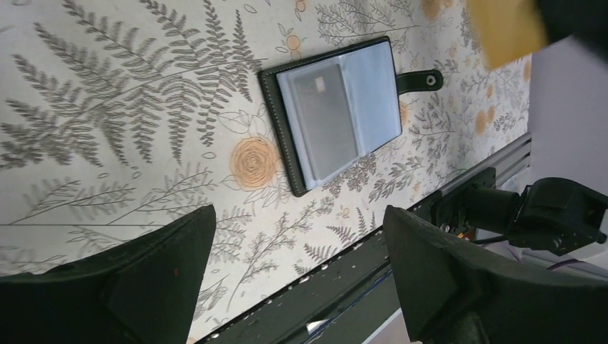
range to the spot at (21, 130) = 14.7 cm
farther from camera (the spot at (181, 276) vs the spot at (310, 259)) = the spot at (310, 259)
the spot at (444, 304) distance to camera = 8.7 cm
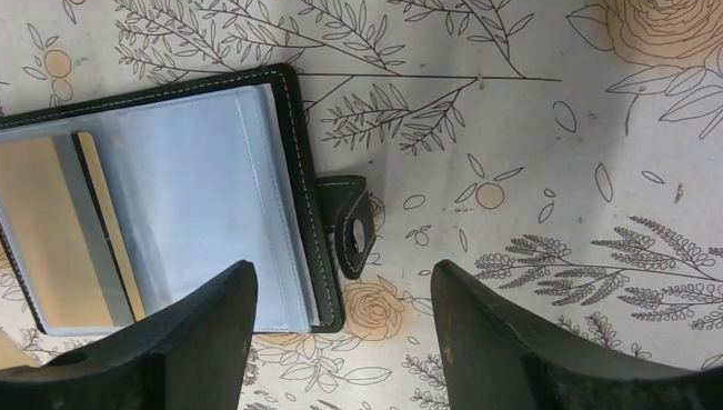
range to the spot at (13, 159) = 18.9 cm
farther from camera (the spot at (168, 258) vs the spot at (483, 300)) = the spot at (168, 258)
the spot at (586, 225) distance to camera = 15.9 cm
